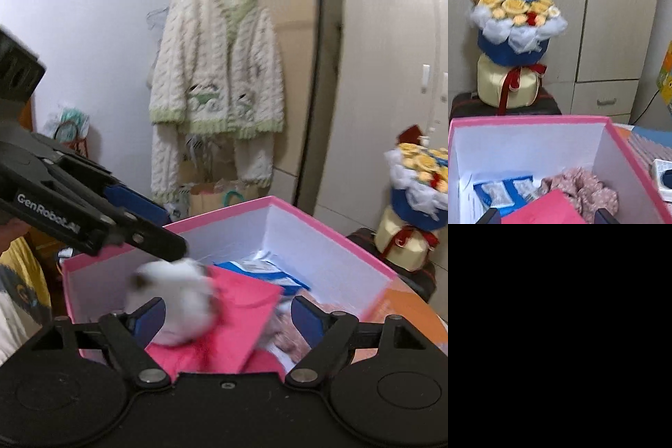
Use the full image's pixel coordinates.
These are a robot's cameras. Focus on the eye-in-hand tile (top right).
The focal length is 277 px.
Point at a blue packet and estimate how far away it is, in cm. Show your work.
Position in the image: (503, 191)
Endpoints: (481, 201), (537, 192)
Size in pixels = sqrt((537 - 481)^2 + (201 - 192)^2) = 57 px
Actual size ≈ 7.5 cm
Depth = focal length * actual size / size in pixels = 277 * 7.5 / 57 = 36.4 cm
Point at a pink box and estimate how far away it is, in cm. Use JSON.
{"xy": [531, 123], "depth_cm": 34.2}
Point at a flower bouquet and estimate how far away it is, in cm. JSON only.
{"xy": [518, 43], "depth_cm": 64.1}
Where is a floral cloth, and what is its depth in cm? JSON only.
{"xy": [584, 189], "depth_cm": 34.0}
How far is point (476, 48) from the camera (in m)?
0.879
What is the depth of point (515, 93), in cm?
80.0
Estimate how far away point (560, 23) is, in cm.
69.2
